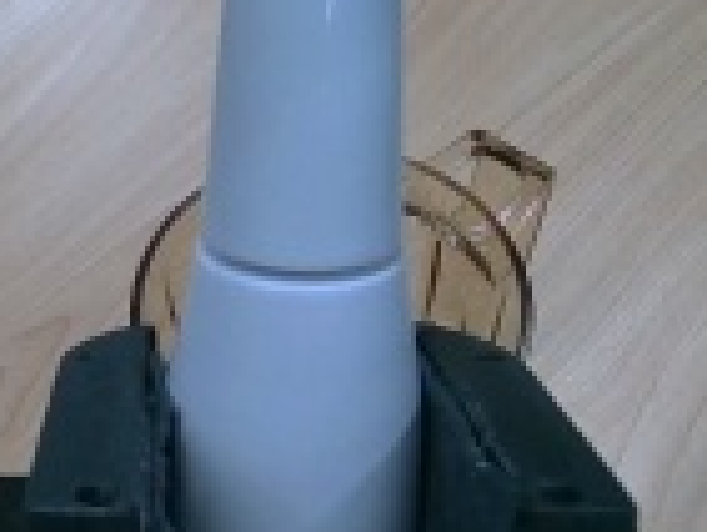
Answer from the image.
**Question:** Please tell me the depth of the mug at <458, 228> as seen from the camera.
**Answer:** About 0.237 meters.

**Question:** Does the toothbrush at <303, 228> or the spot at <609, 228> sit farther from the camera?
**Answer:** The spot at <609, 228> is the farther one.

**Question:** The spot at <498, 524> and the spot at <544, 268>: which is further from the camera?
**Answer:** It would be the spot at <544, 268>.

**Question:** Estimate the camera's range to the spot at <283, 193>.
**Answer:** Its depth is about 0.086 meters.

**Question:** What's the depth of the spot at <303, 107> in this frame?
**Answer:** Roughly 0.085 meters.

**Question:** Estimate how far the mug at <458, 228> lies from the toothbrush at <303, 228> in the physical scene.
**Answer:** About 0.154 meters.

**Question:** Estimate the camera's range to the spot at <433, 414>.
**Answer:** It's about 0.095 meters away.

**Question:** distance camera the spot at <428, 504>
**Answer:** Looks like 0.096 meters.

